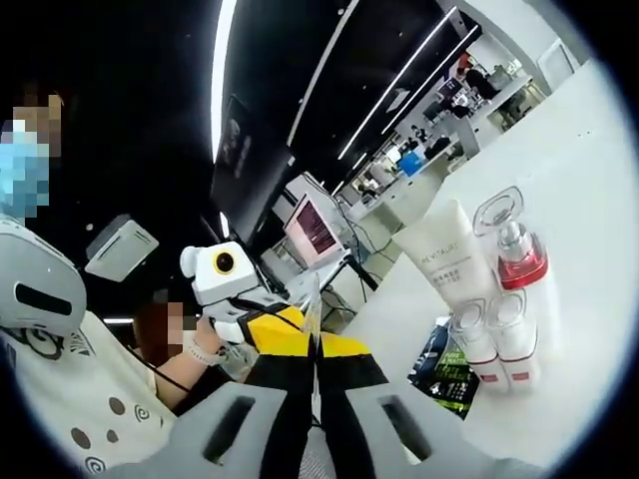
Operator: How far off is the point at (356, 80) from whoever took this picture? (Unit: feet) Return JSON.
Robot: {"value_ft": 9.8}
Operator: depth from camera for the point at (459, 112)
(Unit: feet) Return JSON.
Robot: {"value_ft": 7.8}
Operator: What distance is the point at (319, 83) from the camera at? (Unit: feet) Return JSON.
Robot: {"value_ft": 8.7}
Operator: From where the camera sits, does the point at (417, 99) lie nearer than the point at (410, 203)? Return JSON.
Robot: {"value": false}
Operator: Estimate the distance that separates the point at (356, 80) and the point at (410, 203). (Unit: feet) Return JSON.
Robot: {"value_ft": 8.2}
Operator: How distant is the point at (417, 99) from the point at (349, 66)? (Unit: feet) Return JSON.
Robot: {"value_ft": 8.0}
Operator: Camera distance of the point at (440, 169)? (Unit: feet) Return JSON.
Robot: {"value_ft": 7.8}
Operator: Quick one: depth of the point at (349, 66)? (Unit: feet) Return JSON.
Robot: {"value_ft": 8.5}
